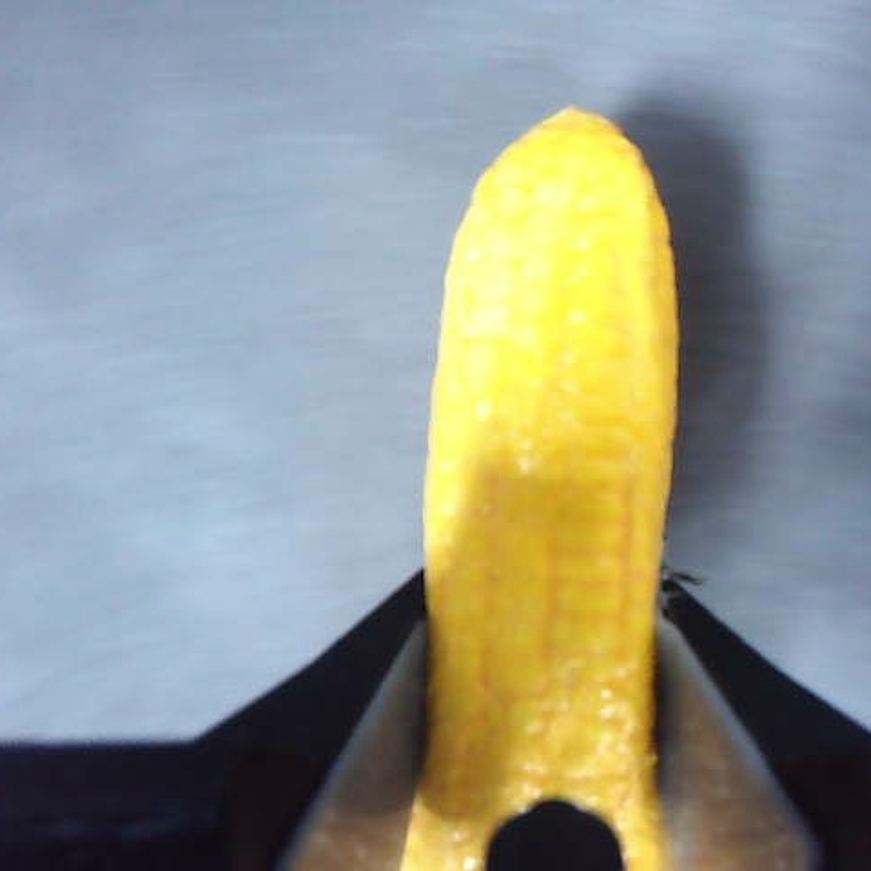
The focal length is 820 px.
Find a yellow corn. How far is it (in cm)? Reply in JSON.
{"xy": [554, 400], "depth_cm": 10.5}
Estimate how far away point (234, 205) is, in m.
0.15
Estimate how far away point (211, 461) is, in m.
0.16
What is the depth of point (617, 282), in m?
0.11
